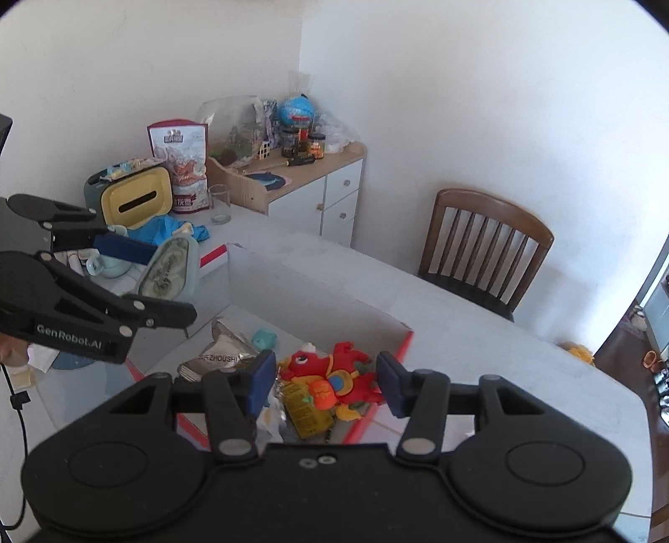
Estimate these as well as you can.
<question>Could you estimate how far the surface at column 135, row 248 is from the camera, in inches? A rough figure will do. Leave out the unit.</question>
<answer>8</answer>
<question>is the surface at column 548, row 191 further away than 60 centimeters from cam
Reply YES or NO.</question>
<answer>YES</answer>
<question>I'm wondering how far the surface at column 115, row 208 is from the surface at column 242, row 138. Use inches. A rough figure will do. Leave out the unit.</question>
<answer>19</answer>
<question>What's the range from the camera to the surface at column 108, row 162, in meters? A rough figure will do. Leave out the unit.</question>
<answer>0.62</answer>
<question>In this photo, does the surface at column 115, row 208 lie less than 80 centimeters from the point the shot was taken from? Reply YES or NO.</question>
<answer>YES</answer>
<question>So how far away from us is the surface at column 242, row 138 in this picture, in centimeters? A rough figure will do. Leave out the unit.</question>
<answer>87</answer>
